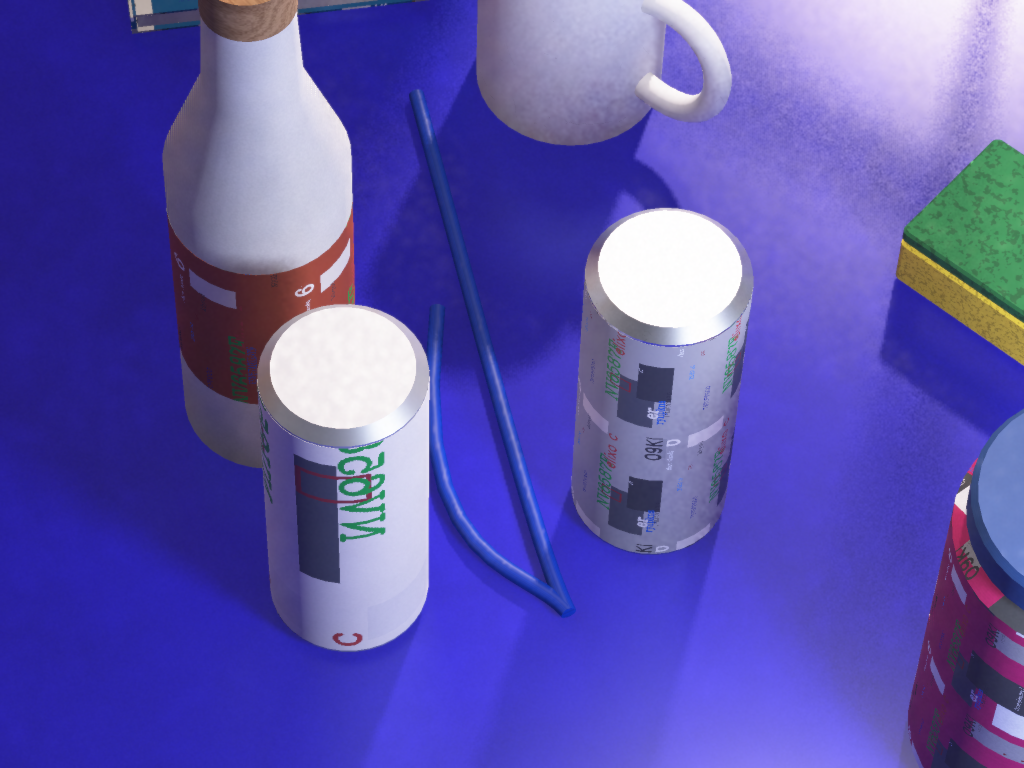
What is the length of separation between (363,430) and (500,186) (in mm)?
238

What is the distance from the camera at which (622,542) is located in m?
1.26

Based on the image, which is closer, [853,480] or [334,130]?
[334,130]

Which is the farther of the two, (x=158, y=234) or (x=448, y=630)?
(x=158, y=234)

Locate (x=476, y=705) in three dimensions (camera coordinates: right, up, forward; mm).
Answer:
(-12, -106, 1239)

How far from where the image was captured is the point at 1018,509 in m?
1.11

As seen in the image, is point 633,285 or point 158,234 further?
point 158,234

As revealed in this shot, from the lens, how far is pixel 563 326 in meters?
1.32

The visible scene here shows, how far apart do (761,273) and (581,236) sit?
0.07m

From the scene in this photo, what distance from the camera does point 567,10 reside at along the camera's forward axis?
4.281ft

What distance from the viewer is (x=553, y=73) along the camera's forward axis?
1.33 meters

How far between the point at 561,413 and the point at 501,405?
22 millimetres

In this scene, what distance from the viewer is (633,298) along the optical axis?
3.830 ft

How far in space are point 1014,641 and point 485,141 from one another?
0.34 metres

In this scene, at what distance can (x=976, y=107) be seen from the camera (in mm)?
1383

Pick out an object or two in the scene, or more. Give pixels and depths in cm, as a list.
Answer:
- bottle [251, 212]: 116.9 cm

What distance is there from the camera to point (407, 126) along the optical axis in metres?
1.37

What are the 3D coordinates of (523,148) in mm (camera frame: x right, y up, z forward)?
(4, 86, 1367)
